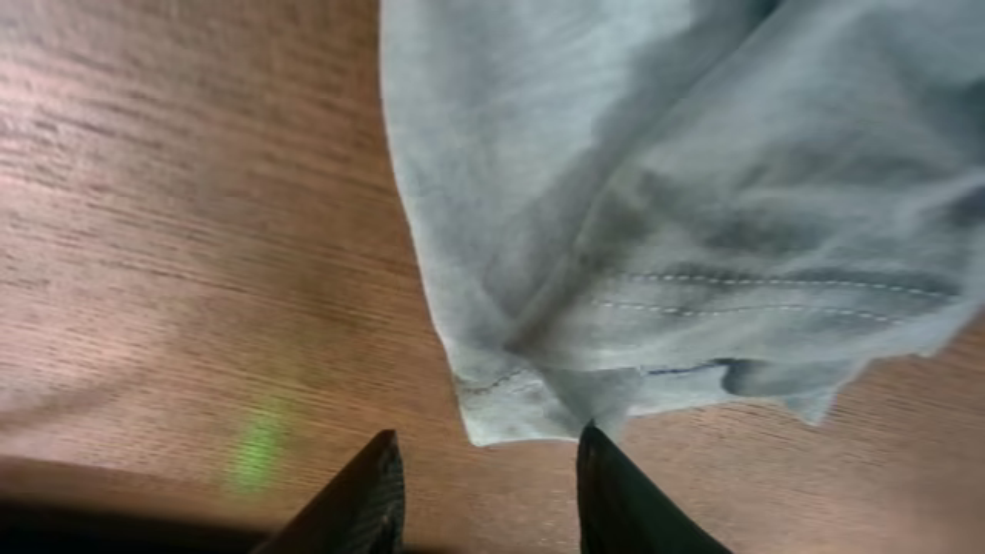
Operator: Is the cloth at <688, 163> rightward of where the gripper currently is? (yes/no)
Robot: Yes
